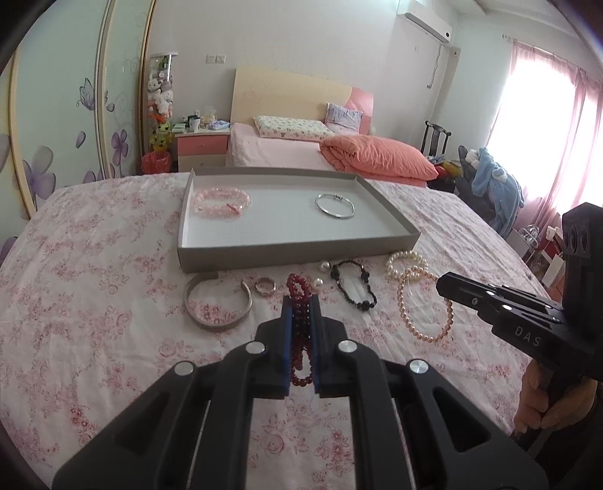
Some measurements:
Which is the more faraway one, the spot at pixel 387,402 or the spot at pixel 302,150?
The spot at pixel 302,150
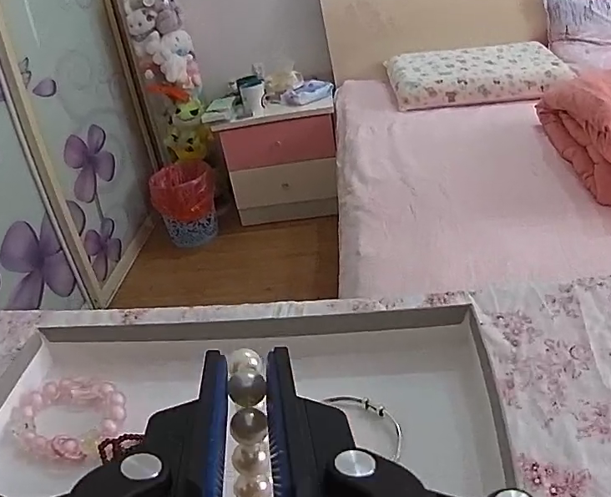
Which is the more faraway one, the spot at pixel 136,355 or the spot at pixel 463,127?
The spot at pixel 463,127
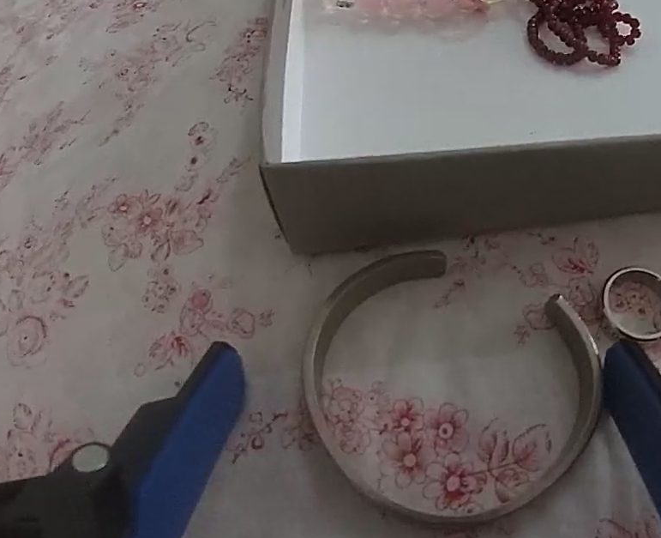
Which is the more faraway one, the spot at pixel 186,172 or the spot at pixel 165,486?
The spot at pixel 186,172
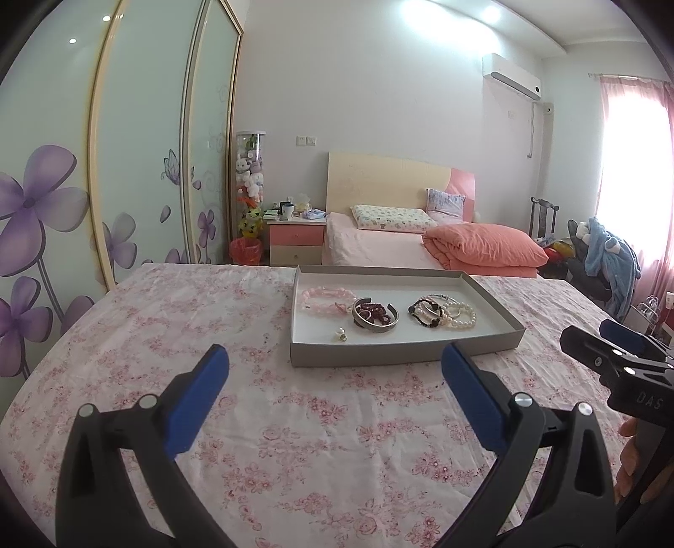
Which is the more faraway one, the spot at pixel 458,191 or the spot at pixel 161,179?
The spot at pixel 458,191
